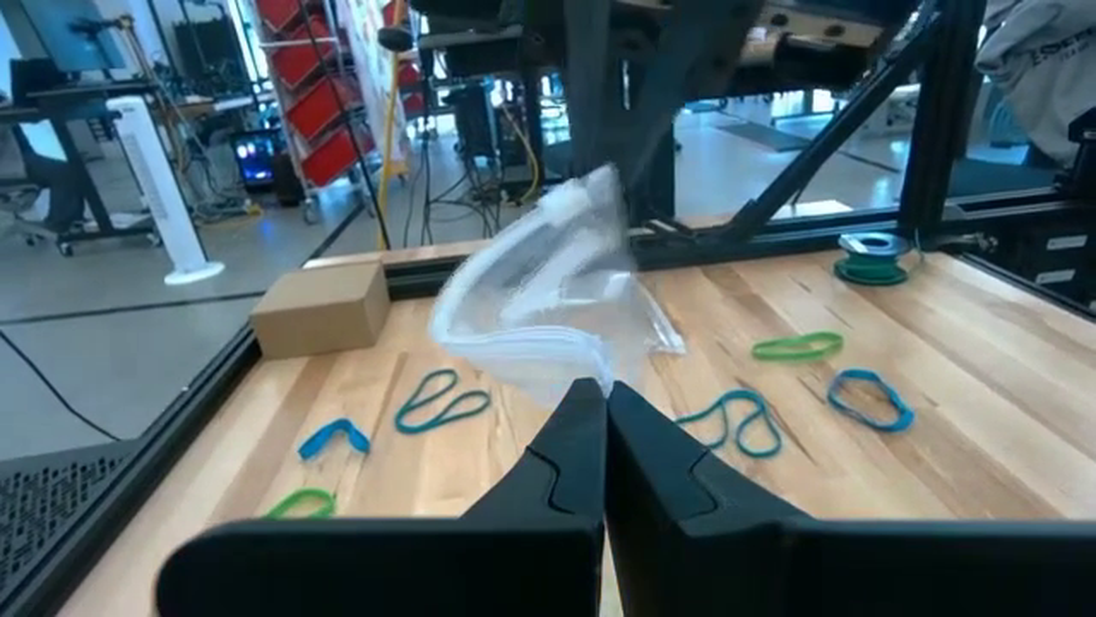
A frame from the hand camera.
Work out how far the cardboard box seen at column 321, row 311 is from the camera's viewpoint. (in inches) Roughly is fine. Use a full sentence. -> The camera sees the cardboard box seen at column 321, row 311 at a depth of 20 in.
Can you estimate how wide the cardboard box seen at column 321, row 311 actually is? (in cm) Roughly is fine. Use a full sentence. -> From the image, the width of the cardboard box seen at column 321, row 311 is estimated at 13 cm.
